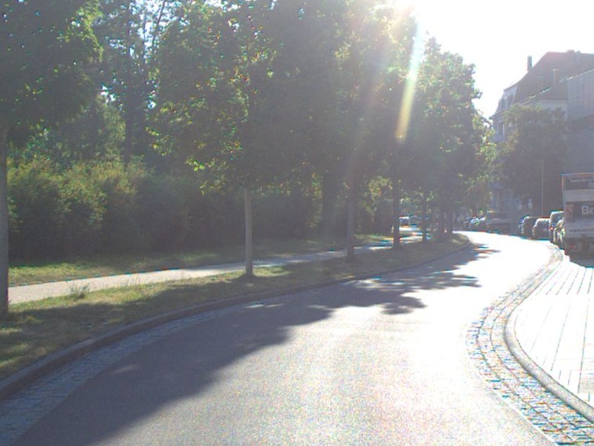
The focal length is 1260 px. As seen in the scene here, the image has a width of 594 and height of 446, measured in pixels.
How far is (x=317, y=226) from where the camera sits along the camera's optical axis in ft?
225

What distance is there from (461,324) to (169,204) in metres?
23.7

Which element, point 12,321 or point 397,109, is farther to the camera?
point 397,109

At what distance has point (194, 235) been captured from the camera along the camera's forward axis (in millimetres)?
43237

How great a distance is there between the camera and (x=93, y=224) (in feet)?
111

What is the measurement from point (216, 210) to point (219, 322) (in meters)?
27.9

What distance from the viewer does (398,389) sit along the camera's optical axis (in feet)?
35.8

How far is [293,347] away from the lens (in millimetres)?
14040

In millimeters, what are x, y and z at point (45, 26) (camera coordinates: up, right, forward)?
(2364, -3159, 16374)

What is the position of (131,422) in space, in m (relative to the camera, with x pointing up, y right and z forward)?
(-1.41, -1.22, 9.53)

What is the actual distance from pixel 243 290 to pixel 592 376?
39.7 feet

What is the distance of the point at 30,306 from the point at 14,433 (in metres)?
10.3

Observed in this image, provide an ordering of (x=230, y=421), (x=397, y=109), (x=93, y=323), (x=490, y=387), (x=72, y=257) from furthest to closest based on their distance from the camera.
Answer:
(x=397, y=109)
(x=72, y=257)
(x=93, y=323)
(x=490, y=387)
(x=230, y=421)

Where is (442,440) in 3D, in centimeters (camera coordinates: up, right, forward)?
(-140, 98, 843)

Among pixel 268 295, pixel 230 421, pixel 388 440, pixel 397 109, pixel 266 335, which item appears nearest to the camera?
pixel 388 440

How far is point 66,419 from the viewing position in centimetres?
972

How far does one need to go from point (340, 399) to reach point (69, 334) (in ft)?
19.1

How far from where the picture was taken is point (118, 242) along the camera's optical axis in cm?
3640

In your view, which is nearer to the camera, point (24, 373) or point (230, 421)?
point (230, 421)

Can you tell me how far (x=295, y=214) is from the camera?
60679mm

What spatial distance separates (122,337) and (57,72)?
344cm

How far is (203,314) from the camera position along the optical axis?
1912 centimetres
